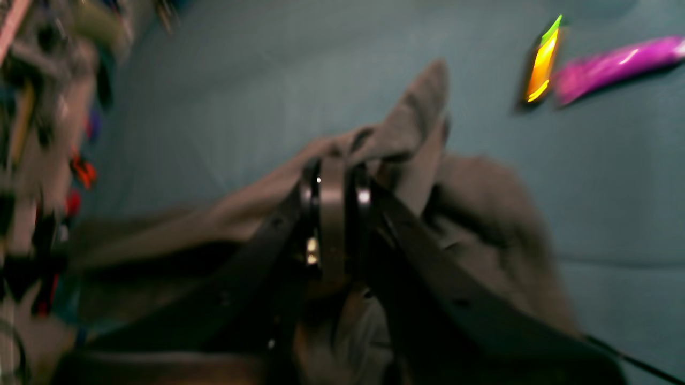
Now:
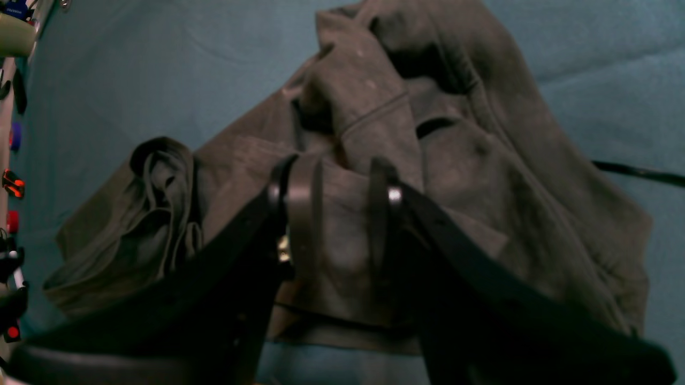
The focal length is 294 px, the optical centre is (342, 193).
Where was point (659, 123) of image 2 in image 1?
[648, 320]
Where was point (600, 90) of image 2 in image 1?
[609, 280]
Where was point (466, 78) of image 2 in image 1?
[507, 240]
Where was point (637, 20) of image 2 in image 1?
[646, 236]
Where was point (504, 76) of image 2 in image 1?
[536, 250]
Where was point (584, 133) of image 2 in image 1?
[590, 310]
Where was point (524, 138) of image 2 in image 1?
[543, 302]
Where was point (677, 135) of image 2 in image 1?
[660, 334]
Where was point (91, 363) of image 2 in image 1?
on the gripper
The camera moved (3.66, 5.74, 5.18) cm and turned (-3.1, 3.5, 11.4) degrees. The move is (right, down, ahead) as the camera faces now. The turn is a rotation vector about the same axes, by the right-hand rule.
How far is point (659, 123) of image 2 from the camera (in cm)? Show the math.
Same point in image 1: (648, 320)
Lens distortion: too large to triangulate
Depth by eye ≈ 12.0 cm
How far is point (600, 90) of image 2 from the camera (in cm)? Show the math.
Same point in image 1: (609, 280)
Lens distortion: small
With the camera's turn undone = (609, 280) rotated by (3.1, -3.5, -11.4) degrees = (585, 210)
Parallax in y = 210 − 90 = 120 px
Pixels from centre = 210 − 193 = 17 px
Depth = (focal length × move down − pixels from centre × move ahead) / parallax = (294 × 5.74 − 17 × 5.18) / 120 = (1687.56 − 88.06) / 120 = 1599.5 / 120 = 13.3 cm
